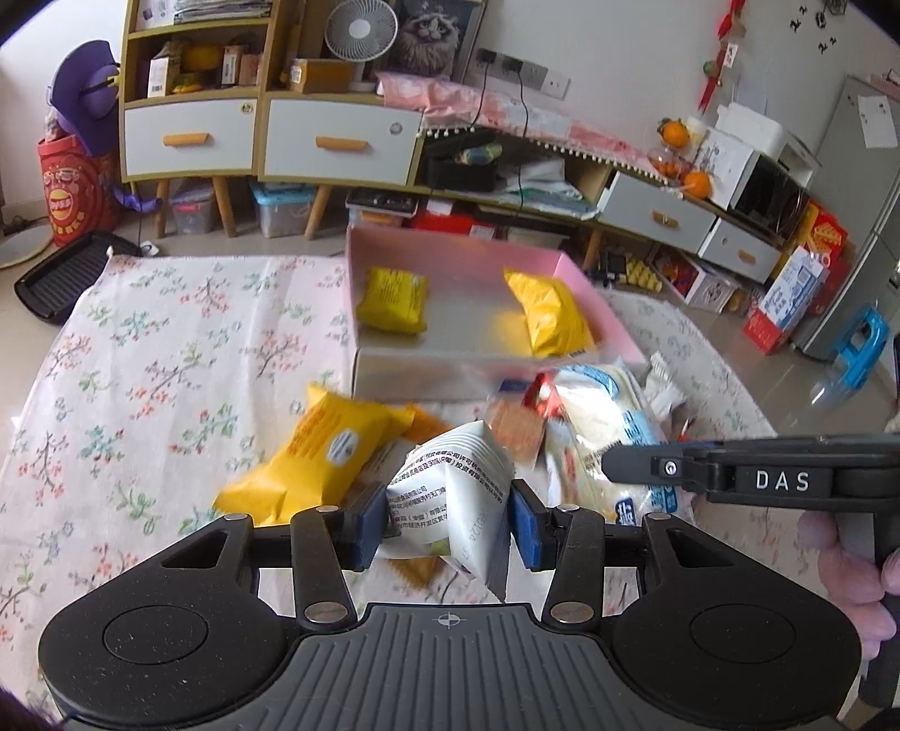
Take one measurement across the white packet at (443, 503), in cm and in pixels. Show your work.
Real size ≈ 3.7 cm
Edges: (387, 495), (505, 512)
Apparent size = √((505 − 387)² + (512 − 495)²) = 119 px
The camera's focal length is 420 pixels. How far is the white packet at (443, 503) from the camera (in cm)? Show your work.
Depth = focal length × real size ÷ apparent size = 420 × 3.7 ÷ 119 = 13.1 cm
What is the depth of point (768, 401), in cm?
116.9
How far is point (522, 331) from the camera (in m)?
0.41
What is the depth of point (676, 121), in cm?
111.4
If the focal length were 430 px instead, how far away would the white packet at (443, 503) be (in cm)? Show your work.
Depth = focal length × real size ÷ apparent size = 430 × 3.7 ÷ 119 = 13.4 cm
